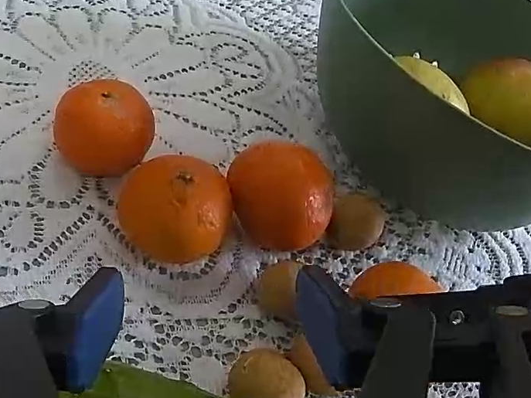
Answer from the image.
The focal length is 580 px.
Input: What is the direct line distance between the large orange at pixel column 281, row 185 and the yellow-green fruit at pixel column 513, row 95?
[A] 29.9 cm
[B] 17.4 cm
Output: B
Input: Is the large orange at pixel column 281, row 185's width under 7 cm?
[A] No
[B] Yes
Output: B
Input: nearer the camera? the yellow-green fruit at pixel column 513, row 95 or the large orange at pixel column 281, row 185
[A] the large orange
[B] the yellow-green fruit
Output: A
